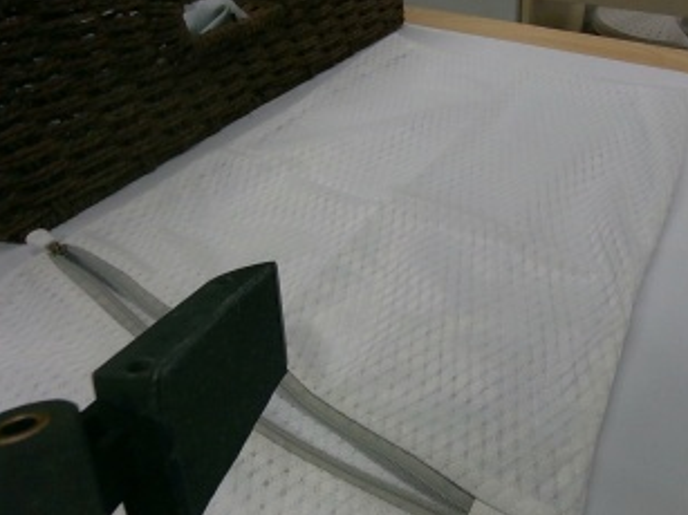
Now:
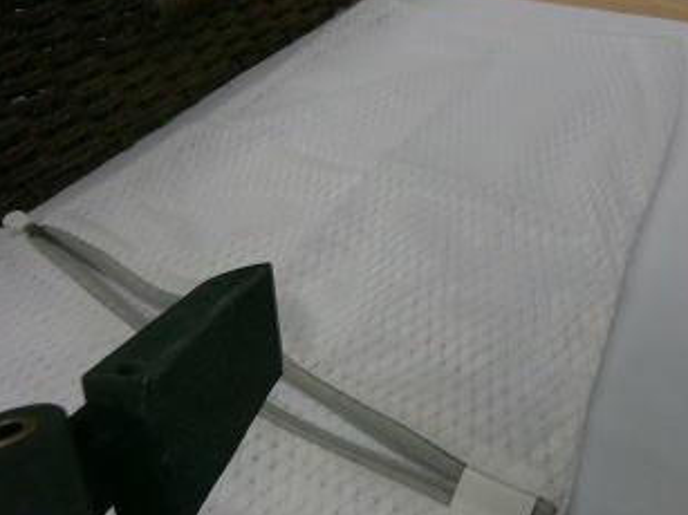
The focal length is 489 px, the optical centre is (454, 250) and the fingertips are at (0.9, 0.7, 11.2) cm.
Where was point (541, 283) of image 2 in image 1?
[550, 320]
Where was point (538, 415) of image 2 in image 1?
[547, 450]
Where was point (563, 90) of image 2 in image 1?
[572, 134]
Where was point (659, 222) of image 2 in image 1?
[665, 265]
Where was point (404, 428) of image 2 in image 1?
[415, 459]
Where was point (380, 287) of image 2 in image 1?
[393, 318]
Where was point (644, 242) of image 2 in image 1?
[650, 284]
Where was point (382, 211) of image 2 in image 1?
[396, 244]
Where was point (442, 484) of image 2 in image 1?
out of view
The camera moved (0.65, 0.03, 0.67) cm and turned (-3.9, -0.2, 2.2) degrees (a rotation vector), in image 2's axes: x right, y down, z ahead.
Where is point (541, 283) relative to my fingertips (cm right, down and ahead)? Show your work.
In image 1: (550, 320)
Lens distortion: small
Without the rotation = (550, 320) rotated by (3.9, 0.2, -2.2) degrees = (553, 283)
Shift in x = 553 - 541 = 12 px
Pixels from centre = 553 - 454 = 99 px
Depth = (focal length * move right - pixels from centre * move ahead) / shift = (489 * 0.65 - 99 * 0.67) / 12 = (317.85 - 66.33) / 12 = 251.52 / 12 = 21.0 cm
Right of the camera = (x - centre x) * depth / focal length = (541 - 454) * 21.0 / 489 = 3.7 cm
Down from the camera = (y - centre y) * depth / focal length = (283 - 250) * 21.0 / 489 = 1.4 cm
Offset = (right, down, depth) - fingertips = (3.7, 1.4, 21.0) - (0.9, 0.7, 11.2) = (2.8, 0.7, 9.8) cm
Between the fingers? no
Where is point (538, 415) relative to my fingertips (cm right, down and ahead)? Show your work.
In image 1: (547, 450)
Lens distortion: small
Without the rotation = (547, 450) rotated by (3.9, 0.2, -2.2) degrees = (553, 409)
Shift in x = 553 - 538 = 15 px
Pixels from centre = 553 - 454 = 99 px
Depth = (focal length * move right - pixels from centre * move ahead) / shift = (489 * 0.65 - 99 * 0.67) / 15 = (317.85 - 66.33) / 15 = 251.52 / 15 = 16.8 cm
Right of the camera = (x - centre x) * depth / focal length = (538 - 454) * 16.8 / 489 = 2.9 cm
Down from the camera = (y - centre y) * depth / focal length = (415 - 250) * 16.8 / 489 = 5.7 cm
Offset = (right, down, depth) - fingertips = (2.9, 5.7, 16.8) - (0.9, 0.7, 11.2) = (2.0, 5.0, 5.6) cm
Between the fingers? no
